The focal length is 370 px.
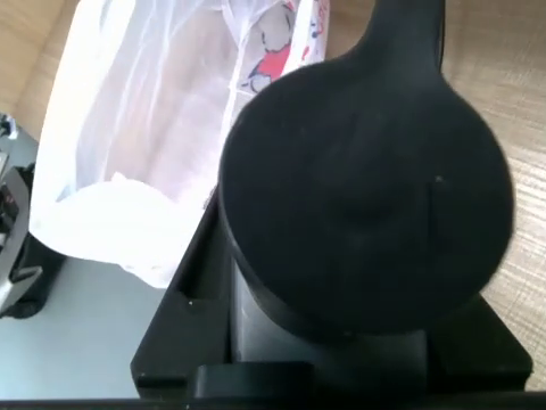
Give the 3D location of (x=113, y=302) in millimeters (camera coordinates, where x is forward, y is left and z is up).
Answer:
(1560, 674, -411)

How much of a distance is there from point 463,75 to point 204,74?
0.25 m

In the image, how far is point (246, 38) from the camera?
14.84 inches

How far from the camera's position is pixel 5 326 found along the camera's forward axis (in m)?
2.03

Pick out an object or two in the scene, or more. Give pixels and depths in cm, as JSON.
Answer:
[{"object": "shopping bag", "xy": [145, 136], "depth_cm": 42.7}]

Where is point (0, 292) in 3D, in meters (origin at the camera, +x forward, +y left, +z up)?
(1.632, 1.212, -0.388)

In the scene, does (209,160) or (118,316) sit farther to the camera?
(118,316)

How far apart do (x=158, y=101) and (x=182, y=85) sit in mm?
33

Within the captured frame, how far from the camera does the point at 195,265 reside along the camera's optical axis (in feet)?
0.29

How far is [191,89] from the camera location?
41.0 centimetres

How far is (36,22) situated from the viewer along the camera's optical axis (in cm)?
62.7

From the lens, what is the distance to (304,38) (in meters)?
0.27

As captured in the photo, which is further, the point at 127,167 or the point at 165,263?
the point at 127,167

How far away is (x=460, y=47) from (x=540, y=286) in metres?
0.19

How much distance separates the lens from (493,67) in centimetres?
28.0

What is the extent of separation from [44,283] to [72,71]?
5.871ft

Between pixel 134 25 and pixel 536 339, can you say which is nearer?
pixel 536 339

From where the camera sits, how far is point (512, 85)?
27.1 centimetres
